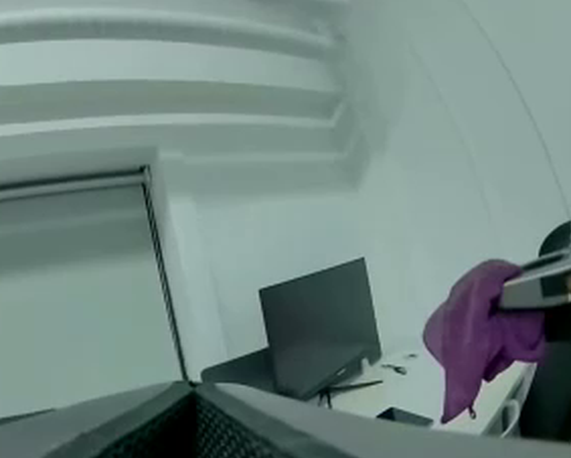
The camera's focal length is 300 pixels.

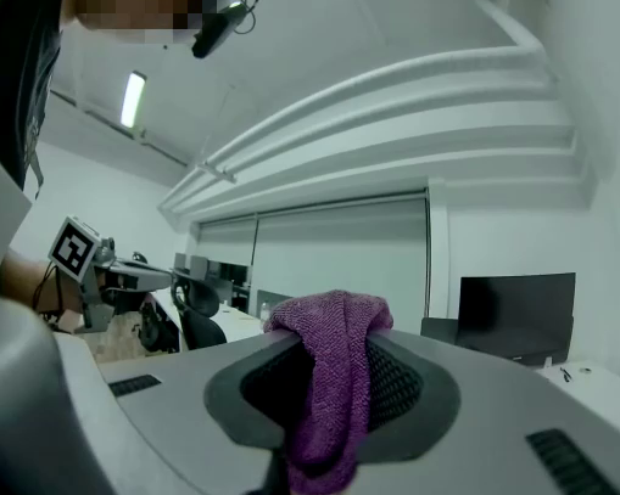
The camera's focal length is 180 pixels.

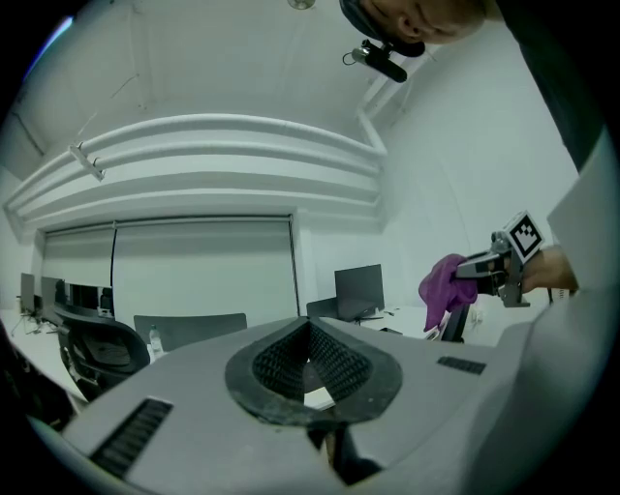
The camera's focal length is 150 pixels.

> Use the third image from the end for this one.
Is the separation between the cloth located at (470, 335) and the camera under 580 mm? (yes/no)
Yes
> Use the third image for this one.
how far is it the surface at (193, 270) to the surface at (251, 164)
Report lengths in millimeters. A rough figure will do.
988 mm
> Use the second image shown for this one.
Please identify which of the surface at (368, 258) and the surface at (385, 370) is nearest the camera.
The surface at (385, 370)
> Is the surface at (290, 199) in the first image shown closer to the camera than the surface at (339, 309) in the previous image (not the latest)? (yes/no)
No
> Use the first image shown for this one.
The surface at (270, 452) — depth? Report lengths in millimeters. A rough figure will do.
63 mm
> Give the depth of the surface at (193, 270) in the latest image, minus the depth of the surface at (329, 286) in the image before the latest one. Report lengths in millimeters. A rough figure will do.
-437 mm
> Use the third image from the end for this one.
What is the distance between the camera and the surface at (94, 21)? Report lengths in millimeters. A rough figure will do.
635 mm
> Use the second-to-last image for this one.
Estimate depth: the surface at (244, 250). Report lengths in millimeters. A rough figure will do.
2217 mm
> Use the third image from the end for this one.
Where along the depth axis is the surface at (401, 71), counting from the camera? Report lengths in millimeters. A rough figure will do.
1419 mm
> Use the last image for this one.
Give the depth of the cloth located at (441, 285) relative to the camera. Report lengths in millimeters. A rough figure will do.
221 mm
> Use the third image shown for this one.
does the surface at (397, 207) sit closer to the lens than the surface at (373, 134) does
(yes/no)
No
